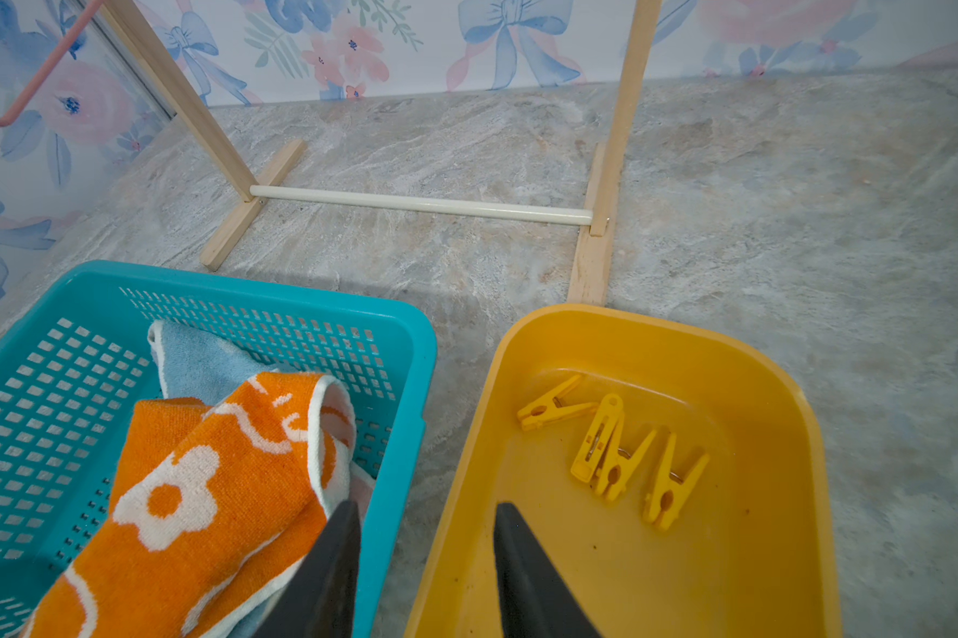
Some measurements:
[request] what's the side-to-side gap from the fingers to the dropped clothespin at pixel (x=608, y=417)
Options: left by 0.11 m | right by 0.11 m
[reply] right by 0.11 m
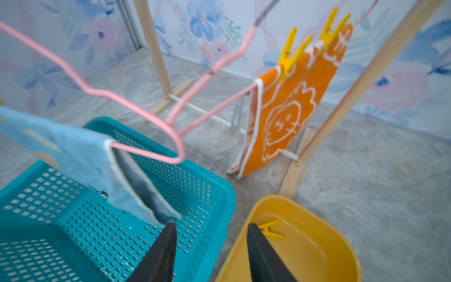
[request] what's the side-to-side gap from the fingers to the yellow bin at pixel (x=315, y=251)
Options: left by 0.18 m | right by 0.18 m
[reply] right by 0.18 m
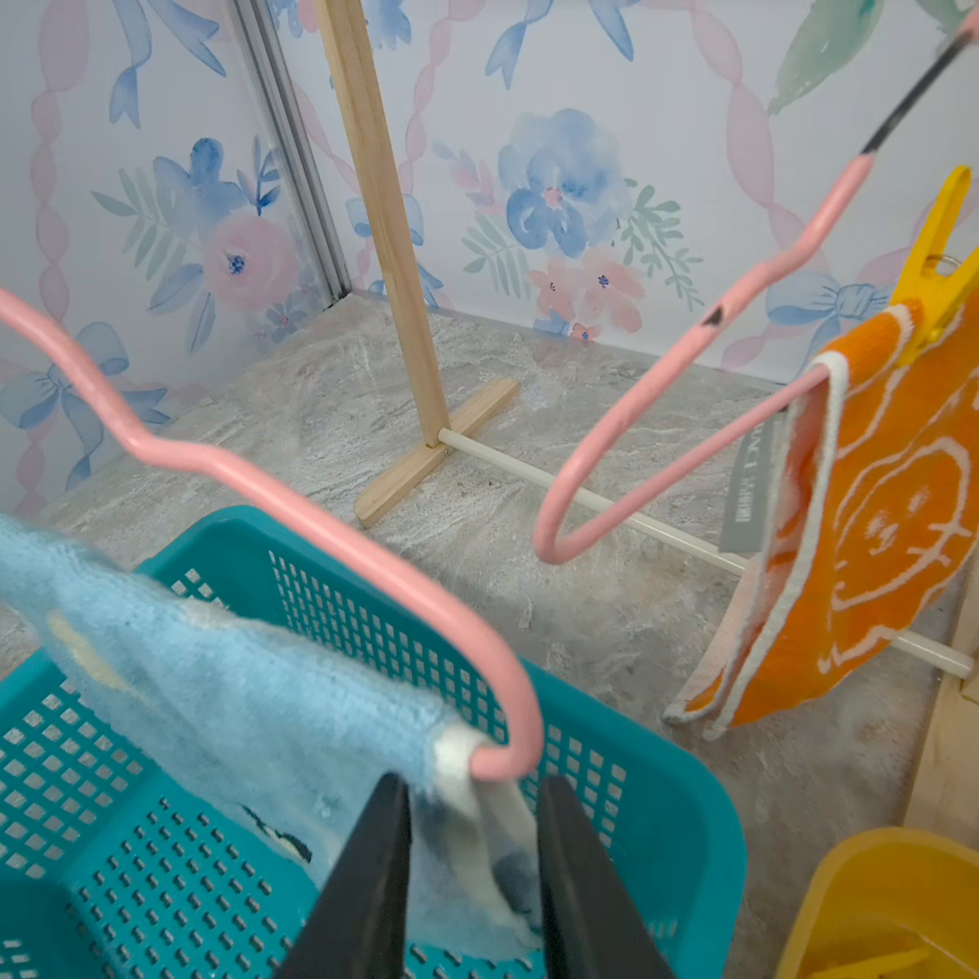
[request] what's the side-to-side gap from the fingers to the yellow clothespin at pixel (x=938, y=290)
Options: right by 0.15 m | left by 0.15 m
[reply] right by 0.15 m
